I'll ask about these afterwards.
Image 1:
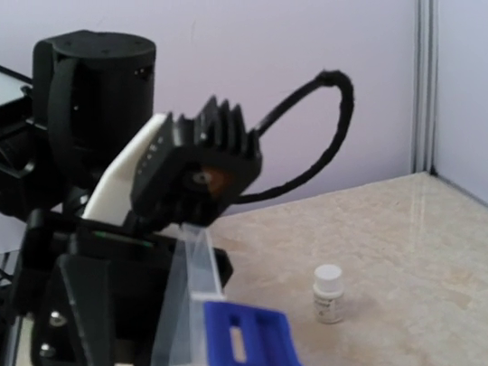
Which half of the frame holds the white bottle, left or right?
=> Right.
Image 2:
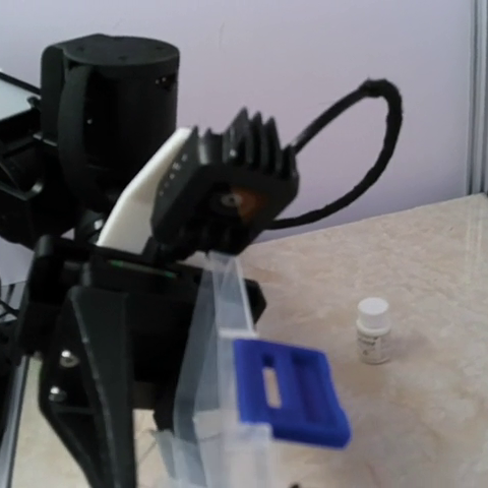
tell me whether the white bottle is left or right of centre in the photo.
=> Right.
